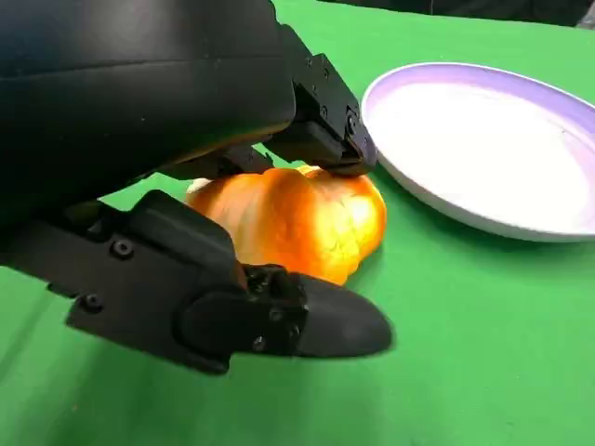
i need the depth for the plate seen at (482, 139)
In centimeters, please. 27.8 centimeters
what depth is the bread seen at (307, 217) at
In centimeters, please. 14.3 centimeters
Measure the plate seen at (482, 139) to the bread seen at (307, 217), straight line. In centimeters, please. 20.2 centimeters
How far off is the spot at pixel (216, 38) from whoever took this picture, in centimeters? 7.0 centimeters
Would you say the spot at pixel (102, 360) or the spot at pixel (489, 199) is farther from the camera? The spot at pixel (489, 199)
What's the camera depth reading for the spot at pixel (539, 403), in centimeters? 15.2 centimeters
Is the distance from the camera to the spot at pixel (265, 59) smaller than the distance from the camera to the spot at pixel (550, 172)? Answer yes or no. Yes
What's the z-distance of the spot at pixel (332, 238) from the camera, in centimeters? 14.8 centimeters
